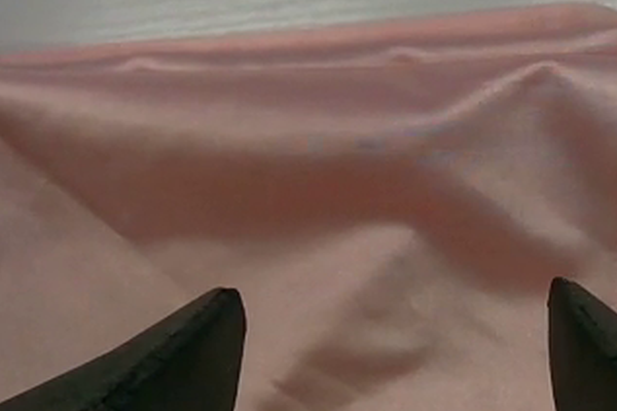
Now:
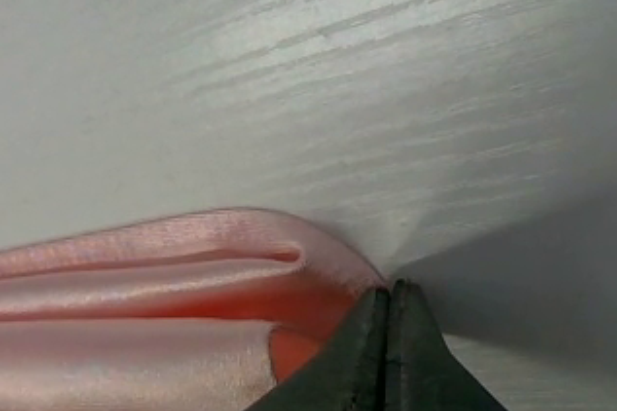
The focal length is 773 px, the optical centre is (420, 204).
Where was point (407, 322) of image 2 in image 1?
on the gripper
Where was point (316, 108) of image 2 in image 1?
out of view
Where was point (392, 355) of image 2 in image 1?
on the gripper
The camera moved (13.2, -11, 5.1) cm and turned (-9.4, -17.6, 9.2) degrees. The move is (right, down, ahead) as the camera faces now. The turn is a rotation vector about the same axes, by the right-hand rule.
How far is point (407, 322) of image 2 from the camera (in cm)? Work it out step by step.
Same point in image 1: it moves with the camera, so can't triangulate
Estimated depth ≈ 12.0 cm
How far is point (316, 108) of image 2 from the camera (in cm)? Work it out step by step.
Same point in image 1: out of view, so can't triangulate
Estimated depth ≈ 14.4 cm
